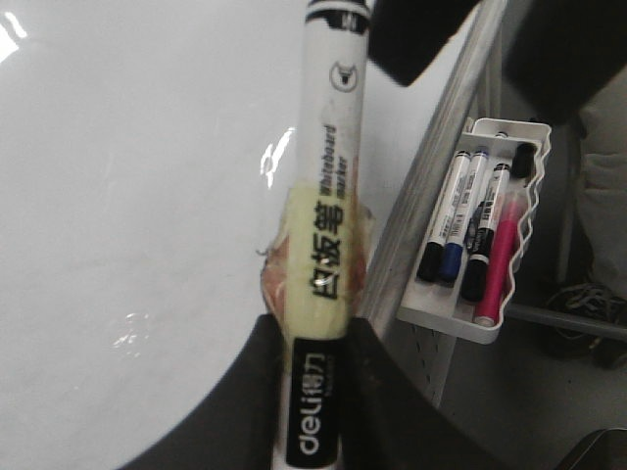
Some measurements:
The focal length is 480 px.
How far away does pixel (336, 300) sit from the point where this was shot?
97 mm
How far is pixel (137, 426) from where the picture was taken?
157 mm
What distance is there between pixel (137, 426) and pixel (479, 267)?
309 mm
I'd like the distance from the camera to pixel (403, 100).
275 mm
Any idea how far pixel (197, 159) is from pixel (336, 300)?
119 mm
